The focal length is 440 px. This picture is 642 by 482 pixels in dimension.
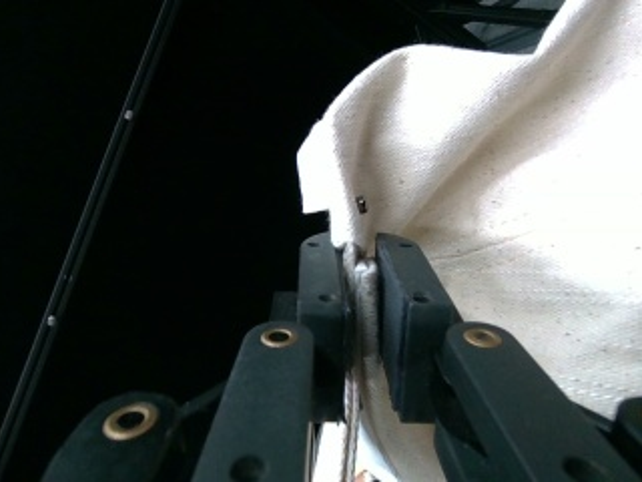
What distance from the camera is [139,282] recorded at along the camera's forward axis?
44.48 inches

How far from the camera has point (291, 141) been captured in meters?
1.316

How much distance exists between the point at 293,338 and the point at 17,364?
1.212 m

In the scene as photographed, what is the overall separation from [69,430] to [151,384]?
0.701ft

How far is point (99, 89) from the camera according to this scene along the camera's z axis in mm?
1050

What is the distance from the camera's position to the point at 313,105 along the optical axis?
4.418 feet

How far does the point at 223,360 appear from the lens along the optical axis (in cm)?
126.8

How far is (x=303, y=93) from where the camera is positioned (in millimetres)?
1325

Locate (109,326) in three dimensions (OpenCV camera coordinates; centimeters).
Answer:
(-53.8, 21.7, 110.3)

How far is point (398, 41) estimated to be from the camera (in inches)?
58.21

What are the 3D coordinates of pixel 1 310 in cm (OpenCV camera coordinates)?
(-73.5, 15.9, 99.0)

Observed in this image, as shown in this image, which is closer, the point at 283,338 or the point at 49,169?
the point at 283,338

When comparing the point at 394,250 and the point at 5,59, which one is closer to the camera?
the point at 394,250

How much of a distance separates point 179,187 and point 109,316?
1.229 feet

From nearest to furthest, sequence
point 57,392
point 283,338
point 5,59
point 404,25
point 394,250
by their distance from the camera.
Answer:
point 283,338 < point 394,250 < point 5,59 < point 57,392 < point 404,25

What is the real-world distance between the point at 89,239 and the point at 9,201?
0.185 meters

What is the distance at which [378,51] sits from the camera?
1.438 m
